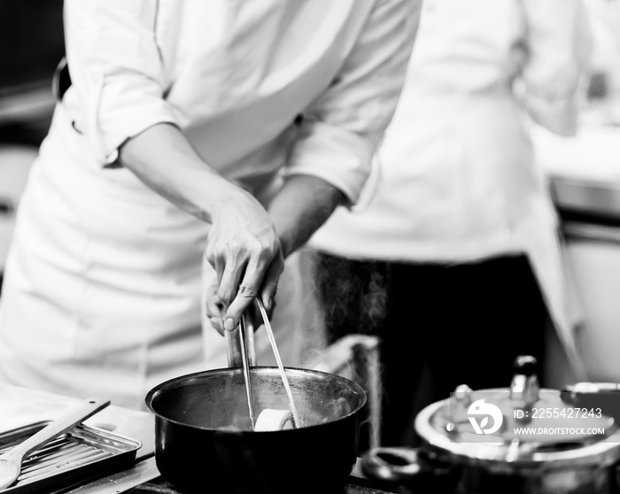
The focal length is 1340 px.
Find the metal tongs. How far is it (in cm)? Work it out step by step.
Location: (248, 358)
Edges: (241, 318), (296, 428)
Apparent size = sqrt((296 - 241)^2 + (428 - 318)^2) = 123 px
Actual size ≈ 13.1 cm
Distance = focal length * actual size / apparent size = 1340 * 13.1 / 123 = 142.7 cm
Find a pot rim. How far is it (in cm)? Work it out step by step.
Location: (231, 371)
Edges: (144, 397), (366, 394)
Apparent size = sqrt((366 - 144)^2 + (397 - 394)^2) = 222 px
Actual size ≈ 21.9 cm
Distance = focal length * actual size / apparent size = 1340 * 21.9 / 222 = 132.2 cm
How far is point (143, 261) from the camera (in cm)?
180.5
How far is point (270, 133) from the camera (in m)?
1.789
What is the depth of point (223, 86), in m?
1.695
